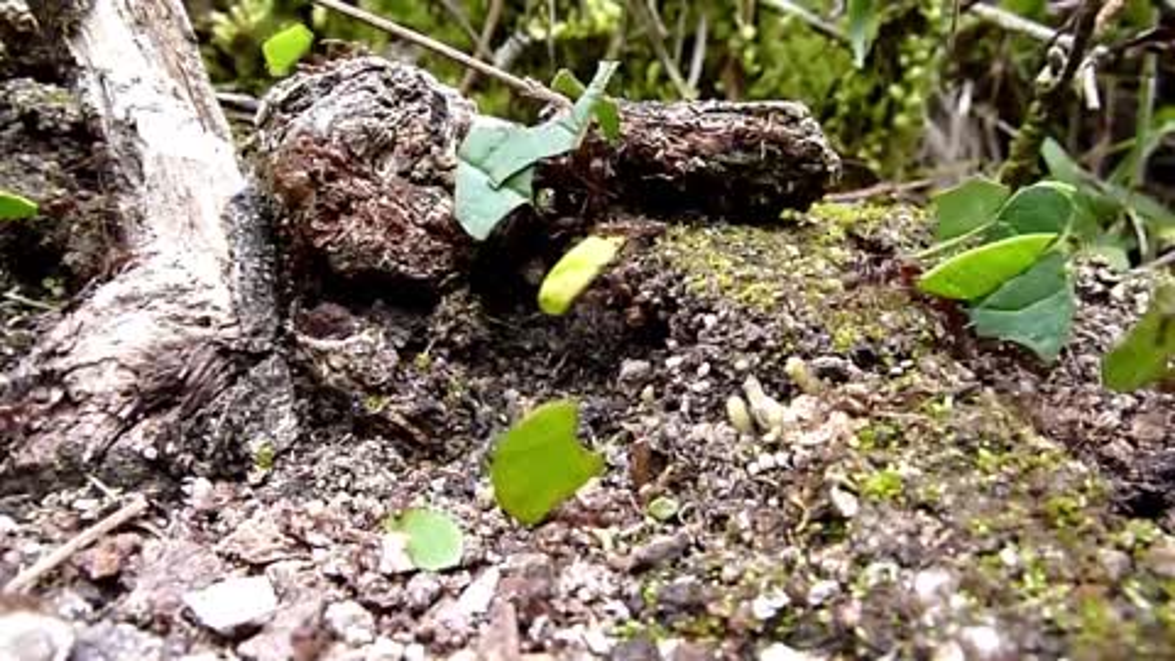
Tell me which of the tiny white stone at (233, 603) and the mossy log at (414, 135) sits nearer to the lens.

the tiny white stone

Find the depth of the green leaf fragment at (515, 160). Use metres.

0.21 metres

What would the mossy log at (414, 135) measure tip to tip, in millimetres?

60 millimetres

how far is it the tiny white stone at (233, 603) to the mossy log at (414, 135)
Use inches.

2 inches

